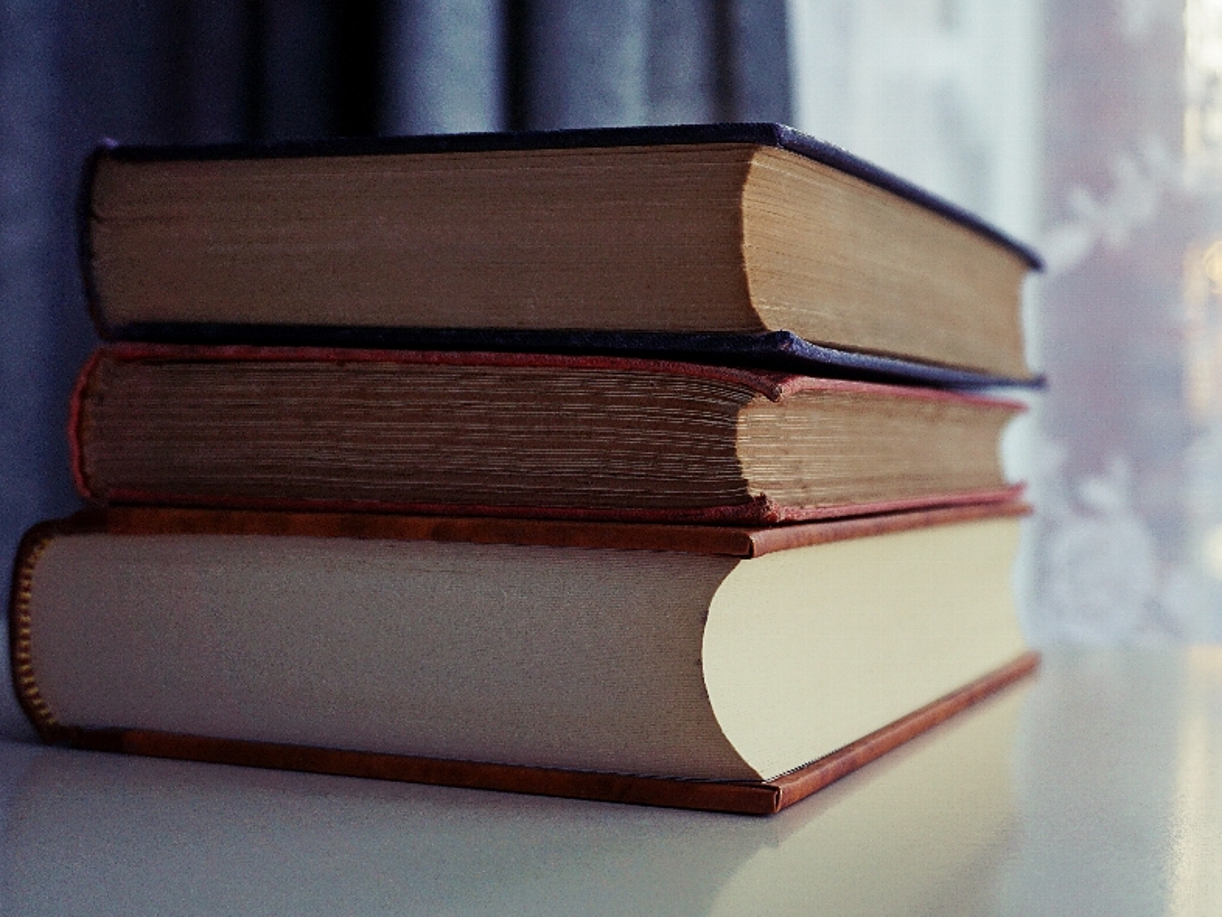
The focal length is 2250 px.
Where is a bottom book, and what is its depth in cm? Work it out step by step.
Position in the image: (515, 644)
Opposite edges: (10, 636), (1028, 652)
Span in pixels = √((1028 - 10)² + (652 - 636)²) = 1018 px
True span ≈ 20.9 cm
Depth = focal length · true span / span in pixels = 2250 · 20.9 / 1018 = 46.2 cm
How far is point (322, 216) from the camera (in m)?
0.474
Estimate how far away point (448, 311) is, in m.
0.463
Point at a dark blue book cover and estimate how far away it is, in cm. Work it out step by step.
Position in the image: (565, 341)
Opposite edges: (83, 240), (1039, 263)
Span in pixels = √((1039 - 83)² + (263 - 240)²) = 956 px
True span ≈ 19.5 cm
Depth = focal length · true span / span in pixels = 2250 · 19.5 / 956 = 45.9 cm
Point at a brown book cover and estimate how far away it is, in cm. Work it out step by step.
Position in the image: (492, 533)
Opposite edges: (10, 634), (1028, 673)
Span in pixels = √((1028 - 10)² + (673 - 634)²) = 1019 px
True span ≈ 20.8 cm
Depth = focal length · true span / span in pixels = 2250 · 20.8 / 1019 = 45.9 cm
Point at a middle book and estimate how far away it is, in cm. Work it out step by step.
Position in the image: (521, 437)
Opposite edges: (78, 421), (995, 453)
Span in pixels = √((995 - 78)² + (453 - 421)²) = 918 px
True span ≈ 19.0 cm
Depth = focal length · true span / span in pixels = 2250 · 19.0 / 918 = 46.6 cm
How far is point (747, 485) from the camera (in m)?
0.433
